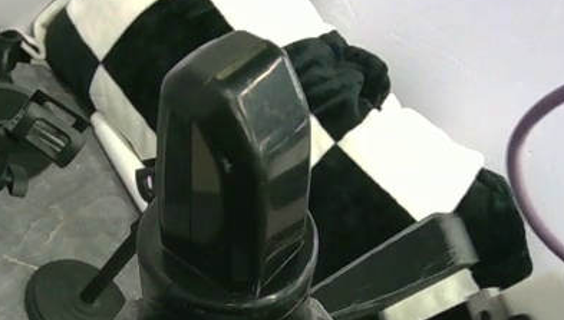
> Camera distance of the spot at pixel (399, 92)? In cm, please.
85.2 cm
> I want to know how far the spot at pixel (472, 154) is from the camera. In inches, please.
29.7 in
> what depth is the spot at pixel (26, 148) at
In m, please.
0.437 m
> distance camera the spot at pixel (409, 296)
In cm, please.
22.3 cm
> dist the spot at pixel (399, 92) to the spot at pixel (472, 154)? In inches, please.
5.7 in
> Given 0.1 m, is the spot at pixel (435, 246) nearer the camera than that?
no
